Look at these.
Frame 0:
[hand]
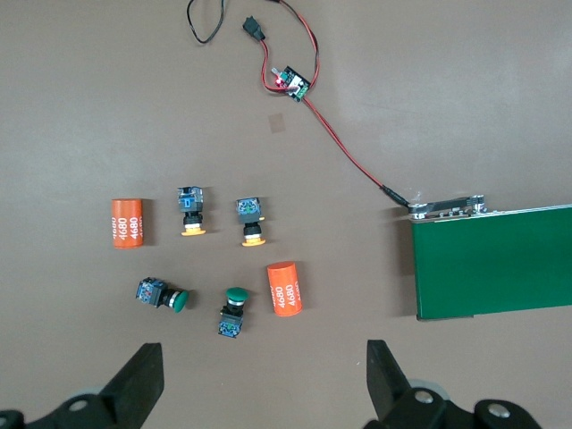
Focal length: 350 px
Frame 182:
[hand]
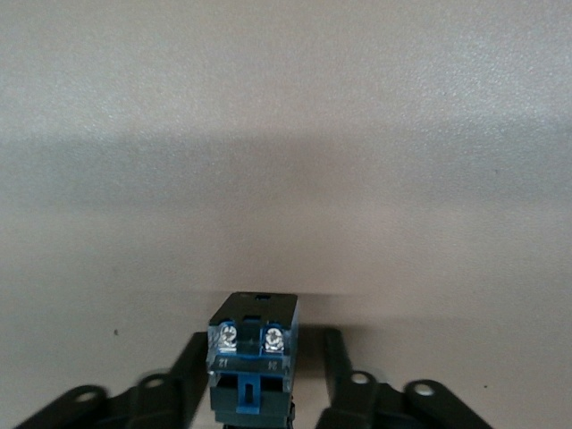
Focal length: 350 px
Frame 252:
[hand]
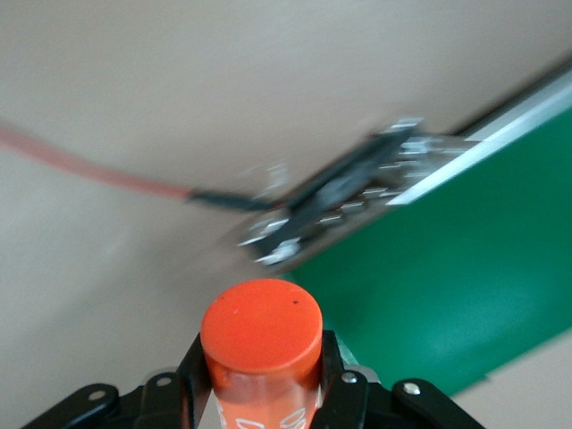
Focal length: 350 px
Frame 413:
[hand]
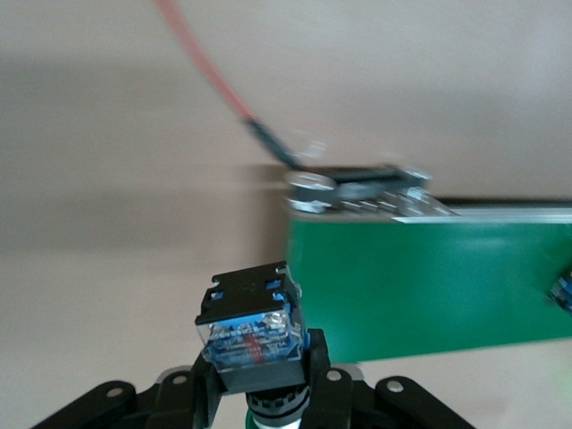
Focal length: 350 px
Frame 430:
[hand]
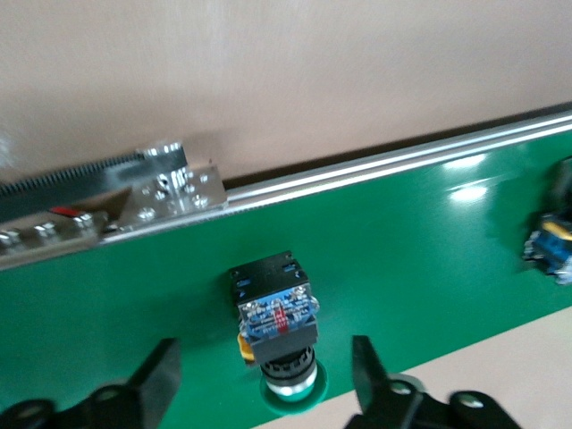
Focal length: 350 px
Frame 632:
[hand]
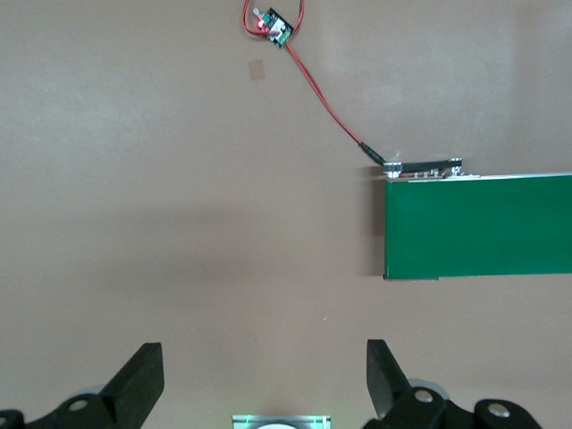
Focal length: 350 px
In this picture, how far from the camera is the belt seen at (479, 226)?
Its depth is about 50.5 centimetres.
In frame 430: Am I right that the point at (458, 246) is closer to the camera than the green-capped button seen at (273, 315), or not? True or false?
False
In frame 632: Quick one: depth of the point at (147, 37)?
54.1 centimetres from the camera.
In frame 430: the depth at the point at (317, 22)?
Somewhere near 20.3 centimetres.
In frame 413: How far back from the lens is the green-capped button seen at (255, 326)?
12.4 centimetres.
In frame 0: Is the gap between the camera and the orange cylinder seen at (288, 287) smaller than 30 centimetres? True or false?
False
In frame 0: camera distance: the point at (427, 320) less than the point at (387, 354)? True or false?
False
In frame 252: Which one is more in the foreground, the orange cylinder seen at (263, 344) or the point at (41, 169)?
The orange cylinder seen at (263, 344), it seems.
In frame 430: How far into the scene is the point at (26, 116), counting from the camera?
It's about 17.9 centimetres away.
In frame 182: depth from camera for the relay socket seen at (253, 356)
It's roughly 12.2 centimetres from the lens.
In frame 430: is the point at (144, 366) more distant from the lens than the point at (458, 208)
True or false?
False
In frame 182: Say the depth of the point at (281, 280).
Roughly 15.0 centimetres from the viewpoint.
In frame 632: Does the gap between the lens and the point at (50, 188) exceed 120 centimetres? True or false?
False
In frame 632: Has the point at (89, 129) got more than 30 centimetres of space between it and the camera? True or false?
True
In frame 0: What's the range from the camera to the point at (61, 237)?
Its depth is about 60.7 centimetres.
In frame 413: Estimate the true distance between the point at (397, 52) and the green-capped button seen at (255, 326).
That's roughly 25.2 centimetres.
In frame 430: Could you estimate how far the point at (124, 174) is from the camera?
The camera is 16.8 centimetres from the point at (124, 174).
